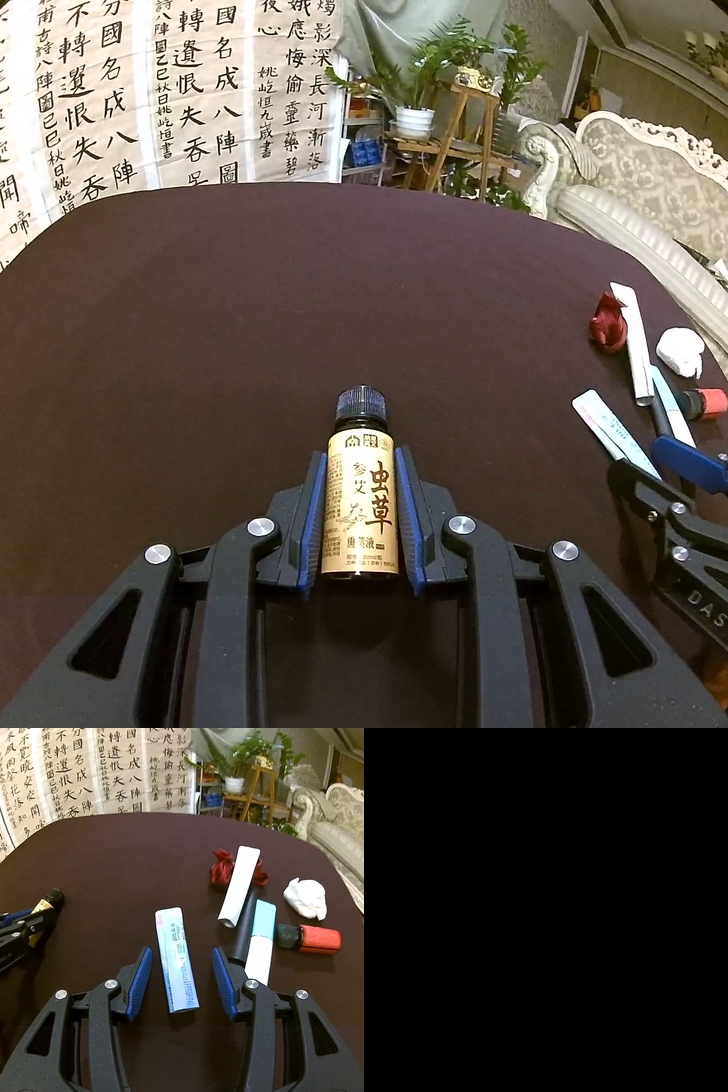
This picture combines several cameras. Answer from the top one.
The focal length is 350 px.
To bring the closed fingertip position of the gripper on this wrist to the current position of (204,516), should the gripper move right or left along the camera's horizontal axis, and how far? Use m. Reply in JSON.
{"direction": "left", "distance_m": 0.056}

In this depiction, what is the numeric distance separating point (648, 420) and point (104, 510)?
0.953 feet

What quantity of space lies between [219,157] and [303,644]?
3.490ft

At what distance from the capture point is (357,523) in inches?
3.73

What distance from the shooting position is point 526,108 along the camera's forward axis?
226.2cm

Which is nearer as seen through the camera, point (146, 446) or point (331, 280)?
point (146, 446)

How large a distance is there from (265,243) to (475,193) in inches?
56.60

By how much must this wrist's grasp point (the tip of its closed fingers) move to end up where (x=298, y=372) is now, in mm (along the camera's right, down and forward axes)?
(-28, -36, 26)

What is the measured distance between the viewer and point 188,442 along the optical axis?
12.4 centimetres

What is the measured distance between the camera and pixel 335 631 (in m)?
0.09

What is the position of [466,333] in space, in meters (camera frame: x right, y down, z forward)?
(0.057, -0.018, 0.187)

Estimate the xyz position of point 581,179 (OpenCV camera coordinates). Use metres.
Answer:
(1.133, -0.979, 1.335)

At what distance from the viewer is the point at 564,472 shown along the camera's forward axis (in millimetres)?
134

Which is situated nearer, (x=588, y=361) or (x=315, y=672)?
(x=315, y=672)

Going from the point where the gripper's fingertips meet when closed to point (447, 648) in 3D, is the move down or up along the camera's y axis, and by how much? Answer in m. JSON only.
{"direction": "down", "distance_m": 0.055}

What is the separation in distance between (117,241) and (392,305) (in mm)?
238

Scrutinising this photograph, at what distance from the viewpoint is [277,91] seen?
29.49 inches

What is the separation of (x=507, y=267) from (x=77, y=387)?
298mm

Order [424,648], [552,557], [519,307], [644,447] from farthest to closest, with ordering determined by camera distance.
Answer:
[519,307] → [644,447] → [424,648] → [552,557]

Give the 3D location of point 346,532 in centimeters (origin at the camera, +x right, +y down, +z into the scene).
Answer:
(-0.5, 5.0, 9.4)

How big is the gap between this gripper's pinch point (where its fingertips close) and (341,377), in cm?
4.4

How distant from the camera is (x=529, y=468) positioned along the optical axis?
0.439ft

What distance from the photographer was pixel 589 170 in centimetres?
138.8

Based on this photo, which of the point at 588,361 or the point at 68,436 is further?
the point at 588,361

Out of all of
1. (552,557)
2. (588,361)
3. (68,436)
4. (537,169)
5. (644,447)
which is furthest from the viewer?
(537,169)

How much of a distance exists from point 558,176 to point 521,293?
1620 mm

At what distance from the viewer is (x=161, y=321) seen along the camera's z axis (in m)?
0.17
